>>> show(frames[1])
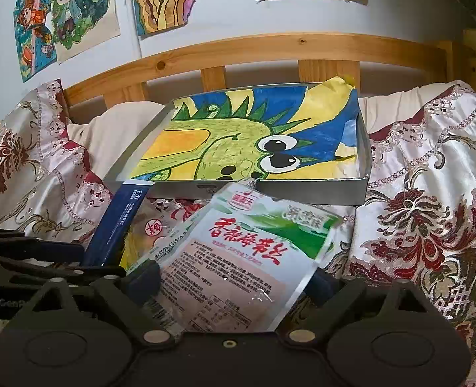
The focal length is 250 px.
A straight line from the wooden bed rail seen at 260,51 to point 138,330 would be 18.4 inches long.
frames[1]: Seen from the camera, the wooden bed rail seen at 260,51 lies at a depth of 16.0 inches.
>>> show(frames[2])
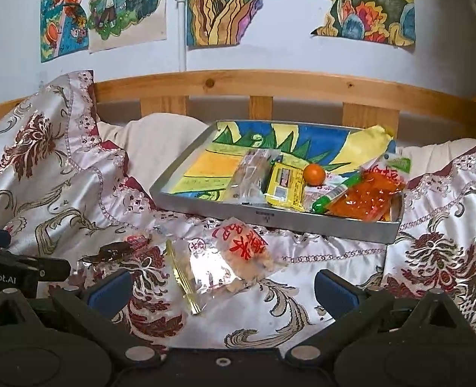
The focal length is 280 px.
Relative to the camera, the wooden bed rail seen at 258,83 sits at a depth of 21.0 inches.
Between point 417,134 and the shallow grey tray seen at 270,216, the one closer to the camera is the shallow grey tray seen at 270,216.
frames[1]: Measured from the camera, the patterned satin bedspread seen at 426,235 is 6.0 inches away.
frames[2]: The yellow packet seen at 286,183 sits 15.3 inches from the camera.
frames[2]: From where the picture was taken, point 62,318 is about 2.7 inches away.
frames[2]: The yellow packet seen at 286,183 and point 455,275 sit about 9.8 inches from each other.
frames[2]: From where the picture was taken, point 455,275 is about 8.3 inches away.
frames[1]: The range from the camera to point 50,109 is 17.2 inches.
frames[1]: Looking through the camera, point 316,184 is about 8.7 inches away.
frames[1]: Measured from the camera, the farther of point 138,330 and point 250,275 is point 250,275.
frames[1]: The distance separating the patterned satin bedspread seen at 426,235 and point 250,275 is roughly 5.7 inches.
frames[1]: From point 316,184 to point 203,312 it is 6.1 inches.
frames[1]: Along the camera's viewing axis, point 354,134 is 11.2 inches out.
